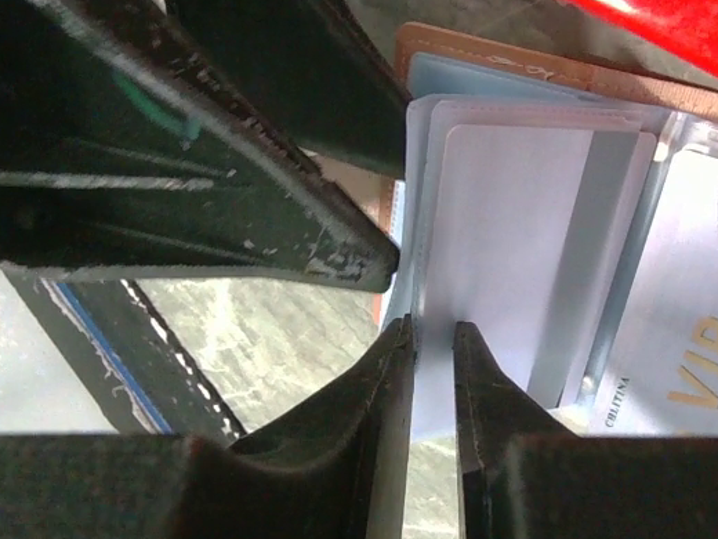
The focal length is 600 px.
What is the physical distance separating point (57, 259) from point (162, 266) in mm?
20

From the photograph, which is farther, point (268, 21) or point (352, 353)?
point (352, 353)

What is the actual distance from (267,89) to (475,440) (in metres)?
0.118

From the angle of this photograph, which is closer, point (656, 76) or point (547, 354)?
point (656, 76)

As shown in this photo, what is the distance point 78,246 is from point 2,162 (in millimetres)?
23

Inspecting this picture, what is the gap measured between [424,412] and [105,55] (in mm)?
96

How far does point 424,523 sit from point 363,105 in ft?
0.589

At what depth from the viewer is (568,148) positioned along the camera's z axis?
0.128 metres

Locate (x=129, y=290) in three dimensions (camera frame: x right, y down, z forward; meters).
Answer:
(-0.120, 0.011, 0.343)

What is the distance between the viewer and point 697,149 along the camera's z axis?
12.4 cm

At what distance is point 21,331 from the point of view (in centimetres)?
45.8

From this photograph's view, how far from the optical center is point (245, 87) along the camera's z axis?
16.4cm

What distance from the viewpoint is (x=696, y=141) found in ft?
0.406

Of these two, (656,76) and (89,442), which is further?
(656,76)

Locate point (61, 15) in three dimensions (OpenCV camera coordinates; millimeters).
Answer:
(-43, -38, 96)

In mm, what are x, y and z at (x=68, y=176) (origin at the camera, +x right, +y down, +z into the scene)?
(-53, -17, 121)

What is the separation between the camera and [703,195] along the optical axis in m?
0.125

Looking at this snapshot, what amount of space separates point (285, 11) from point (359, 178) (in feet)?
0.199

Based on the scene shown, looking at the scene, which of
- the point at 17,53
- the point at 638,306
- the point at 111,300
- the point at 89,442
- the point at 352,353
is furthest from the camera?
the point at 111,300

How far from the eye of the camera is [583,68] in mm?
141

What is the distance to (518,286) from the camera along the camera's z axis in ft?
0.458

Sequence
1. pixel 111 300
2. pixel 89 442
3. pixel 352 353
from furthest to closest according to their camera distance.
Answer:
pixel 111 300, pixel 352 353, pixel 89 442

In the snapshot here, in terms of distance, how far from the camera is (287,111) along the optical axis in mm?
164
